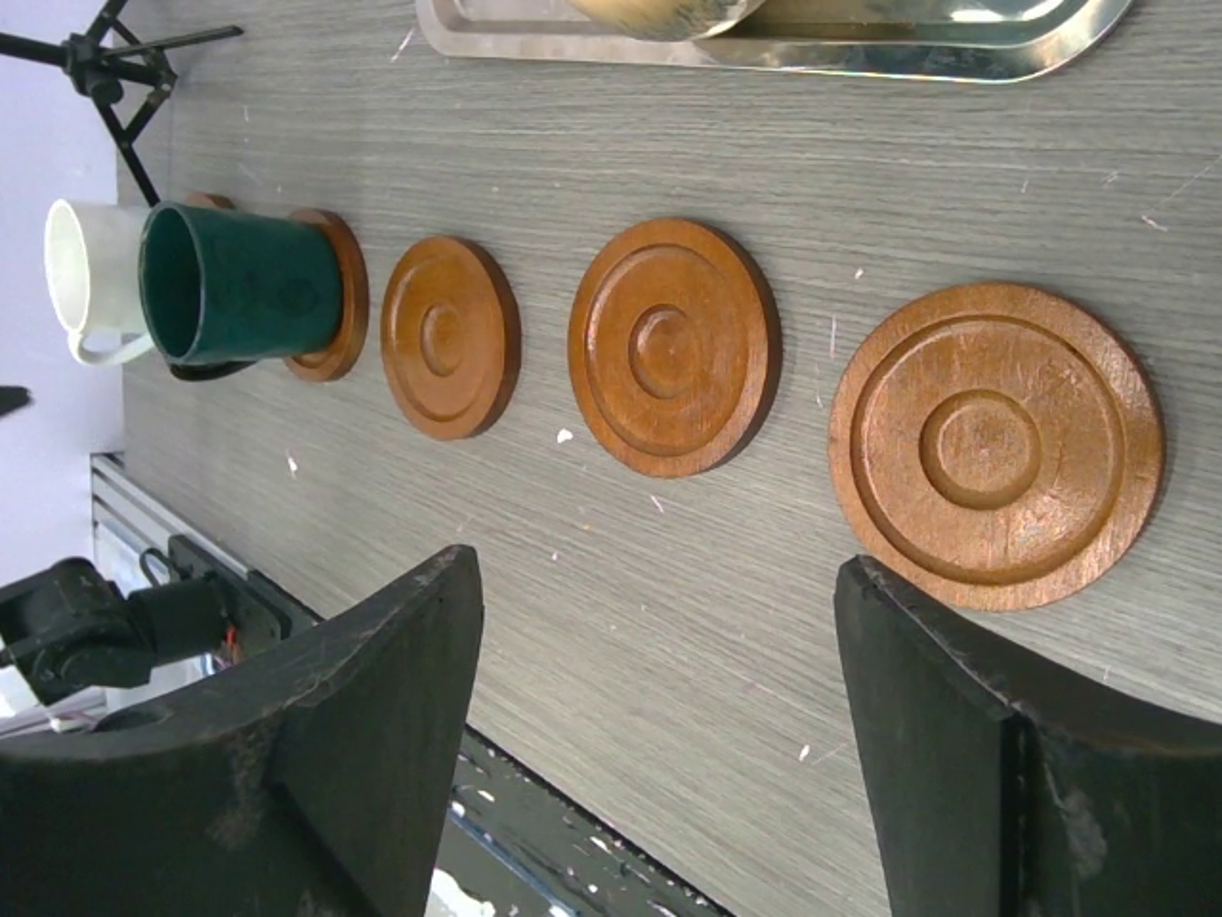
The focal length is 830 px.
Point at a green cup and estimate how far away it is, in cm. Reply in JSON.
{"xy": [235, 268], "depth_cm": 46.0}
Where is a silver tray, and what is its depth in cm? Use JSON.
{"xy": [911, 39], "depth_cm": 27.8}
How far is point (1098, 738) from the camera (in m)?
0.064
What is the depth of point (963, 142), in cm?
27.5
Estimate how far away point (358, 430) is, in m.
0.530
